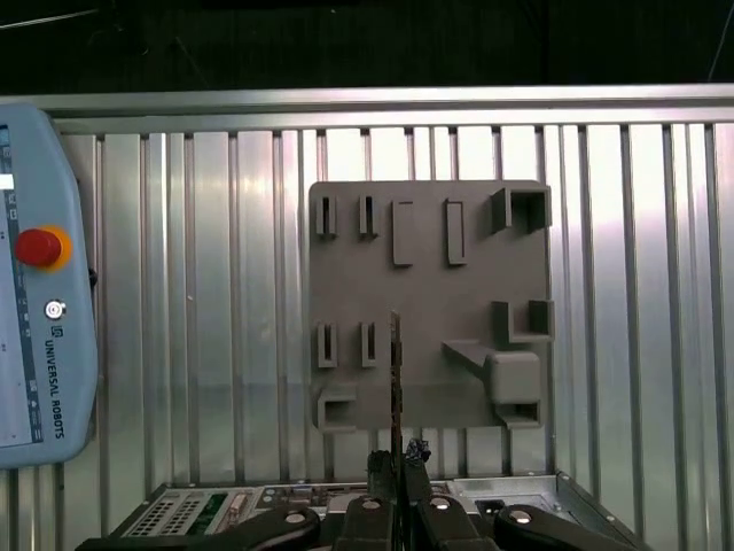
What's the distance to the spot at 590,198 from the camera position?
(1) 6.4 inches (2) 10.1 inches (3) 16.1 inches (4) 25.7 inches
(3) 16.1 inches
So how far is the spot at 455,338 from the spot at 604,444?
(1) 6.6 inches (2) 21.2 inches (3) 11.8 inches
(1) 6.6 inches
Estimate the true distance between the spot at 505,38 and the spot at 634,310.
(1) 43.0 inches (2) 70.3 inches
(1) 43.0 inches
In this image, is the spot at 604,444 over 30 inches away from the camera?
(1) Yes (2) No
(2) No
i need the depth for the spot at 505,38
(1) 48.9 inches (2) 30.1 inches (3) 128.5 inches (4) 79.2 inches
(1) 48.9 inches
